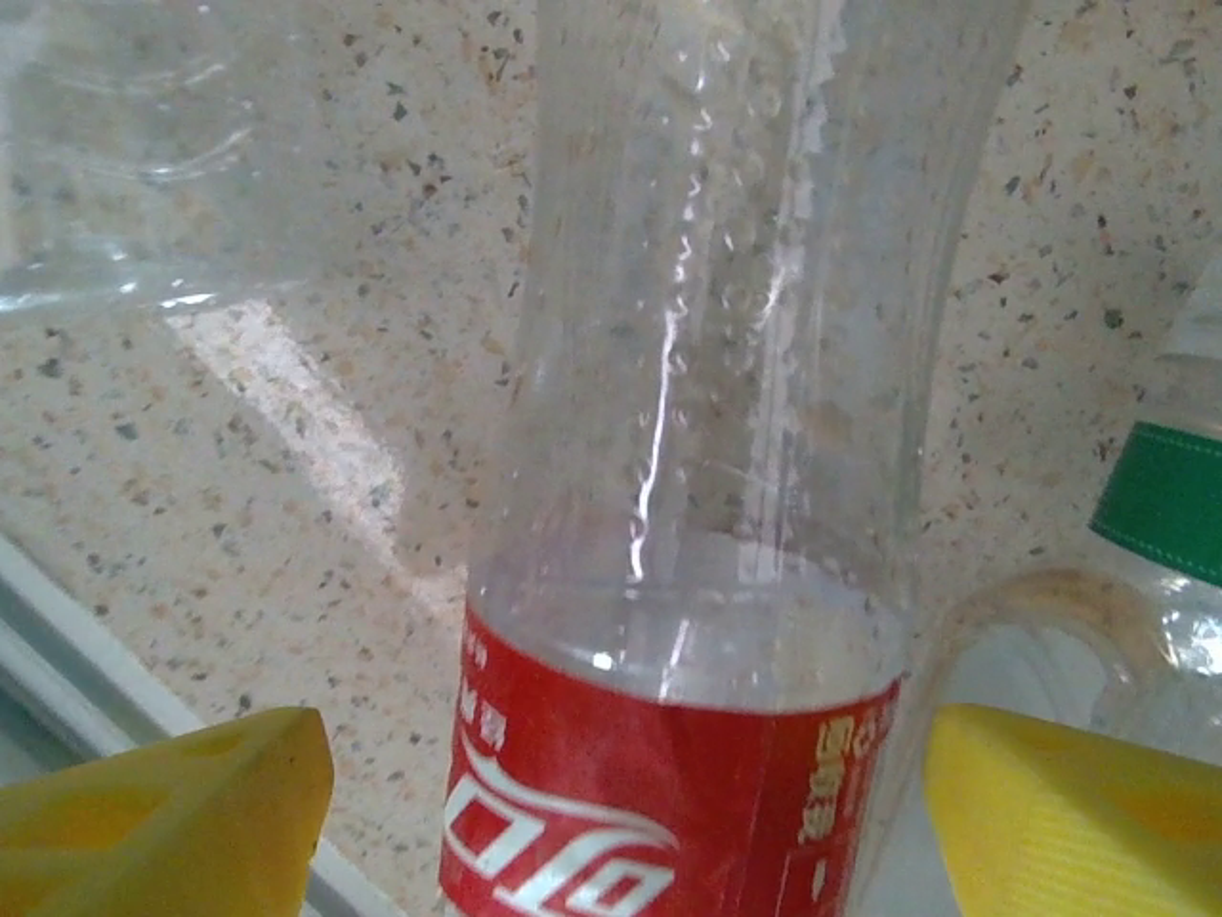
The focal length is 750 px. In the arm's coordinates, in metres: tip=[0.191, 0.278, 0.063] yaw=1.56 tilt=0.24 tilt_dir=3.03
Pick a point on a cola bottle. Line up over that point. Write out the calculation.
Cola bottle: pixel (688, 575)
Going straight down, the gripper lands at: (624, 743)
Error right in the picture ≈ 0.008 m
Error up in the picture ≈ 0.022 m
Picture right, in the arm's axes = (cos(yaw), sin(yaw)) = (cos(1.56), sin(1.56)) = (0.011, 1.000)
Picture up, in the arm's axes = (-sin(yaw), cos(yaw)) = (-1.000, 0.011)
Move = error right × picture right + error up × picture up = 0.008 × (0.011, 1.000) + 0.022 × (-1.000, 0.011) = (-0.022, 0.008) m
Goal = tip + move = (0.191, 0.278) + (-0.022, 0.008) = (0.169, 0.286) m
Distance to move = √((-0.022)² + 0.008²) = 0.023 m
Lined up already (within 0.02 m)? 0.023 ≥ 0.02, so no
